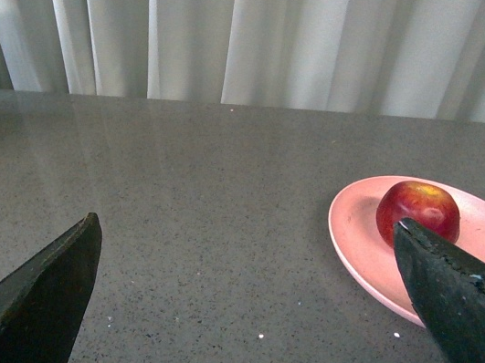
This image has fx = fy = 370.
Should the gripper move down or up in the image if it needs to back off from the plate near x=366, y=255? -> Up.
Looking at the image, are the gripper's fingertips to the left or to the right of the apple? -> Left.
Would you say the claw sits to the left of the plate near x=366, y=255? (yes/no) -> Yes.
After a forward step of 500mm, would the gripper's fingertips sit short of the apple? (yes/no) -> No.
